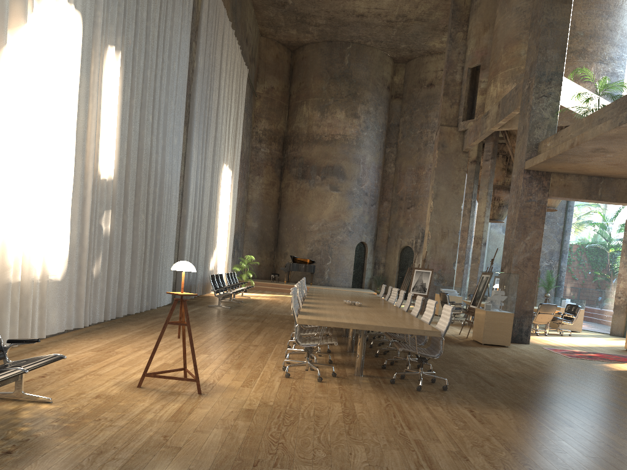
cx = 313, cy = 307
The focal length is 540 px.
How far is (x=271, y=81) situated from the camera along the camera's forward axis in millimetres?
25417

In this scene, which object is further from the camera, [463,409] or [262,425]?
[463,409]

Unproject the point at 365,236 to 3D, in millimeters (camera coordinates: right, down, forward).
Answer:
(2506, -3450, 26059)

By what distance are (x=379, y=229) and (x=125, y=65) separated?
19340mm

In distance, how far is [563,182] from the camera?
11.9 metres

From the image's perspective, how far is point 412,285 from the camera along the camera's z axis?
1755 cm

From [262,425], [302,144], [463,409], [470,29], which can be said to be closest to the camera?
[262,425]

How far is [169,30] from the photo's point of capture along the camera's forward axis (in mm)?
11138

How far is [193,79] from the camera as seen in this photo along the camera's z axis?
13881 millimetres

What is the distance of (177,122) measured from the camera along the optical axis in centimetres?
1235

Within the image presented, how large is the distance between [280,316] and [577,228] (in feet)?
91.4

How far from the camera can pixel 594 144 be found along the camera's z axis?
365 inches

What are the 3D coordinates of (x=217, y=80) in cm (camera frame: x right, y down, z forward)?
(-285, -675, 1598)

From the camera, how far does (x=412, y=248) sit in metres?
25.8

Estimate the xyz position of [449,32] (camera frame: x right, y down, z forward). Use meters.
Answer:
(4.66, -9.43, 18.41)

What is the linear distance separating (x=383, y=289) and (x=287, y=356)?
5.86 meters

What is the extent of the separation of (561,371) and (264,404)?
5.80 m

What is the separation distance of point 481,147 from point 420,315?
702cm

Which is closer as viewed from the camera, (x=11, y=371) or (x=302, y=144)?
(x=11, y=371)

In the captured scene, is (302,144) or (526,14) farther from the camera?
(302,144)

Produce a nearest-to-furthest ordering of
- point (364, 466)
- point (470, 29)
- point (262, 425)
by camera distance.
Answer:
point (364, 466) → point (262, 425) → point (470, 29)

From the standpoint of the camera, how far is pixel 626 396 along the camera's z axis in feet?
23.6

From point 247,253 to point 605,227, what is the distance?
22.8m
